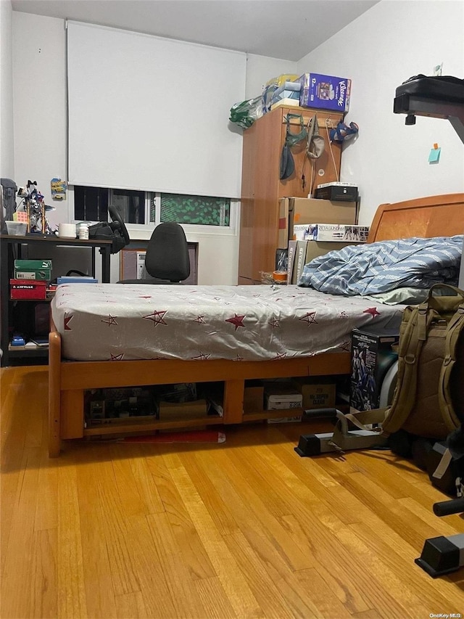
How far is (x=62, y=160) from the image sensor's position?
412 cm

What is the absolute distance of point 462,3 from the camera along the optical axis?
8.91 ft

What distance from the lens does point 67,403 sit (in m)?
1.73

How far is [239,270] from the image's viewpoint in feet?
15.5

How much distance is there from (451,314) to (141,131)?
11.4 feet

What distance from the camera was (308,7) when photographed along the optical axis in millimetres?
3637

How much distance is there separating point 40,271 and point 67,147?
156 centimetres

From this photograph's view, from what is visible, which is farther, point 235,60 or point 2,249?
point 235,60

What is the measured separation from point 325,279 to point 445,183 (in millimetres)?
945

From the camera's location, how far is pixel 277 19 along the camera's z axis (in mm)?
3842

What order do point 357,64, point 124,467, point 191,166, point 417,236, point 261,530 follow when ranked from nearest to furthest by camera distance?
point 261,530, point 124,467, point 417,236, point 357,64, point 191,166

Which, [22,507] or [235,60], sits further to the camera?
[235,60]

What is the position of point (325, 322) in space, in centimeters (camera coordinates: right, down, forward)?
(41, 6, 204)

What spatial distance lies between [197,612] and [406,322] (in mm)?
1192

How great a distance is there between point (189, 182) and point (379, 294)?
268 centimetres

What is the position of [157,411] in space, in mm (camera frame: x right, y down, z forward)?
(-307, 422, 1930)

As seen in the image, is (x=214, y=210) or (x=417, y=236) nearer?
(x=417, y=236)

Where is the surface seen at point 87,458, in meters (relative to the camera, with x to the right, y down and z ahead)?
(-0.53, 0.55, 1.72)

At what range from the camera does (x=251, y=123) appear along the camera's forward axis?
14.3ft

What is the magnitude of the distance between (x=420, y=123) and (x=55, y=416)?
280 cm

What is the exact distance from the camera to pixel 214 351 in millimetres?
1891

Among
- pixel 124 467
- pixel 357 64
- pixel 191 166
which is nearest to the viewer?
pixel 124 467

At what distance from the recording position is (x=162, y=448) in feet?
5.98
